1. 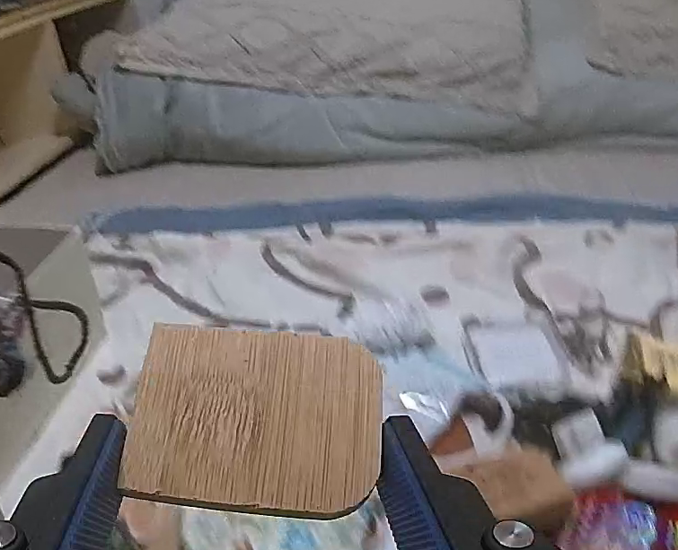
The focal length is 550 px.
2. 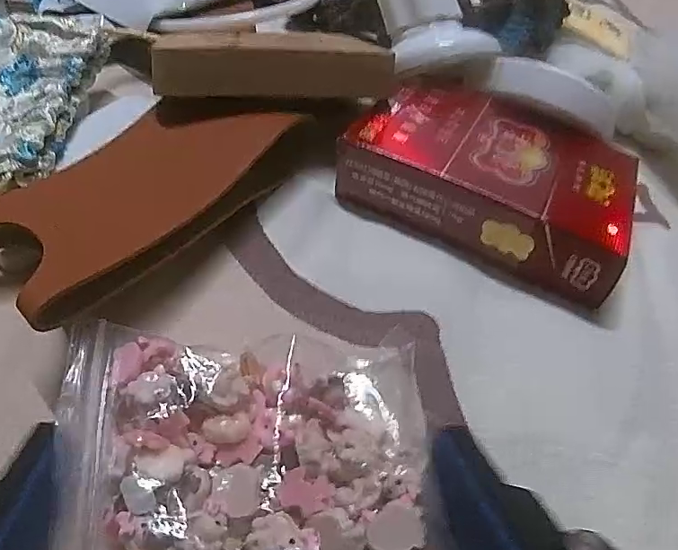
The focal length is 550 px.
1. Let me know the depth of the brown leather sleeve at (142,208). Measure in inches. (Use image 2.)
4.9
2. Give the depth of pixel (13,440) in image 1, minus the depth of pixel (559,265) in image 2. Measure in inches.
8.2
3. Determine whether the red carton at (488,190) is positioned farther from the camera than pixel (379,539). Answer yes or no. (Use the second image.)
yes
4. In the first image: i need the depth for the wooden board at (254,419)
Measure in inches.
4.4
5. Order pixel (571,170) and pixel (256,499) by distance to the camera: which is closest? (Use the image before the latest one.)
pixel (256,499)
